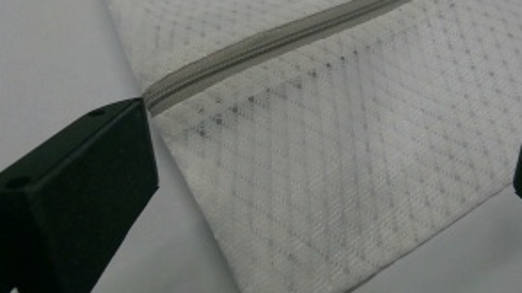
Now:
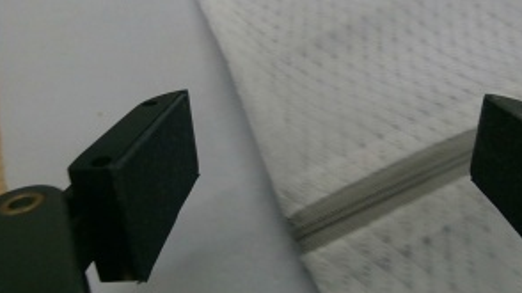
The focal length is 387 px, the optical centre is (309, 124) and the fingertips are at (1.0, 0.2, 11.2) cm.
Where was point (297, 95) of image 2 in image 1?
[157, 7]
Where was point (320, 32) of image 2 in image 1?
out of view
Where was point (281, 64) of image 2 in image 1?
out of view
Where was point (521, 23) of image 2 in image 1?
out of view
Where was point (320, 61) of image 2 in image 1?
out of view
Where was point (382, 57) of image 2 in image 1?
out of view
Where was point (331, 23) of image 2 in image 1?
out of view
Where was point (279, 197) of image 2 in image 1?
[137, 80]
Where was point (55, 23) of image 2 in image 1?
out of view
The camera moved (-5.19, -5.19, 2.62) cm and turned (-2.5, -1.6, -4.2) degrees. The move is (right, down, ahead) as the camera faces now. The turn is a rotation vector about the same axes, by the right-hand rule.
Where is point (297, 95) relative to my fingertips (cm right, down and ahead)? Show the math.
Same point in image 1: (157, 7)
Lens distortion: small
Without the rotation = (157, 7) rotated by (2.5, 1.6, 4.2) degrees = (177, -21)
Parallax in x = 177 − 297 = -120 px
Pixels from centre = 177 − 309 = -132 px
Depth = (focal length × move right − pixels from centre × move ahead) ÷ parallax = (387 × (-5.19) − (-132) × 2.62) ÷ (-120) = (-2008.53 − (-345.84)) ÷ (-120) = -1662.69 ÷ (-120) = 13.9 cm
Right of the camera = (x − centre x) × depth ÷ focal length = (297 − 309) × 13.9 ÷ 387 = -0.4 cm
Down from the camera = (y − centre y) × depth ÷ focal length = (95 − 124) × 13.9 ÷ 387 = -1.0 cm
From the fingertips = (right, down, depth) − fingertips = (-0.4, -1.0, 13.9) − (1.0, 0.2, 11.2) = (-1.4, -1.2, 2.7) cm
Between the fingers? no
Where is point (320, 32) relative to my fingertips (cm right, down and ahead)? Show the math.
Same point in image 1: out of view, so can't triangulate
Estimated depth ≈ 15.3 cm
Right of the camera = (x − centre x) × depth ÷ focal length = (320 − 309) × 15.3 ÷ 387 = 0.4 cm
Down from the camera = (y − centre y) × depth ÷ focal length = (32 − 124) × 15.3 ÷ 387 = -3.6 cm
From the fingertips = (right, down, depth) − fingertips = (0.4, -3.6, 15.3) − (1.0, 0.2, 11.2) = (-0.6, -3.8, 4.1) cm
Between the fingers? no
